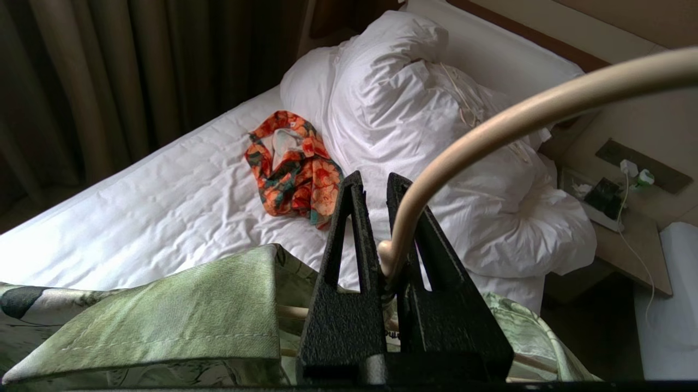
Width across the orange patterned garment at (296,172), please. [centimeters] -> About 22.7 centimeters
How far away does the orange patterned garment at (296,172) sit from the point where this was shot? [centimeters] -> About 96.0 centimeters
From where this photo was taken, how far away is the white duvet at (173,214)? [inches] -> About 35.3 inches
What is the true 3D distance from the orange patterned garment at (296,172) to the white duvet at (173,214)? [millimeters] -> About 333 millimeters
